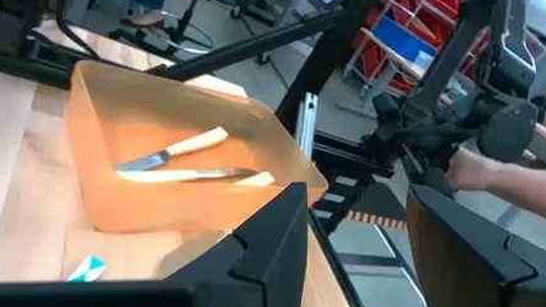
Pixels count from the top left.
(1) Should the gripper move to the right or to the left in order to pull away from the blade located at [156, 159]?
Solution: right
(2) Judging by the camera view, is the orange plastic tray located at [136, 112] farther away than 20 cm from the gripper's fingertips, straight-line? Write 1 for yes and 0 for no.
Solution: 1
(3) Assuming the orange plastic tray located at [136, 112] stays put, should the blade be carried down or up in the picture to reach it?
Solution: up
